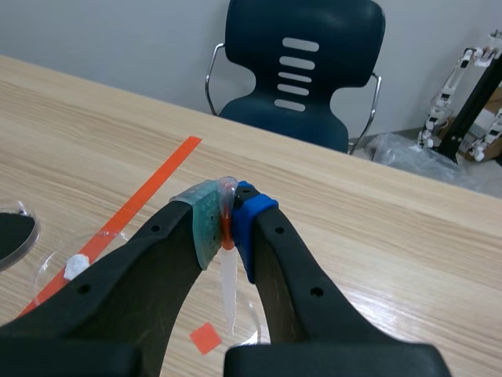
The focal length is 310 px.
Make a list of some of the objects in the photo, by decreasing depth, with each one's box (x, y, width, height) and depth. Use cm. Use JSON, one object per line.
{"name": "clear plastic bag", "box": [366, 134, 117, 58], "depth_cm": 144.6}
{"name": "dark blue chair", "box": [206, 0, 179, 154], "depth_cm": 90.4}
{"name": "orange tape strip", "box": [20, 137, 182, 180], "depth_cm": 30.8}
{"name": "clear petri dish", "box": [0, 201, 40, 70], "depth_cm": 30.4}
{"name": "clear petri dish", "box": [32, 232, 96, 74], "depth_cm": 28.3}
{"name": "white cotton ball", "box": [64, 254, 26, 26], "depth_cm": 27.4}
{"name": "orange square sticker", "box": [190, 322, 32, 33], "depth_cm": 25.3}

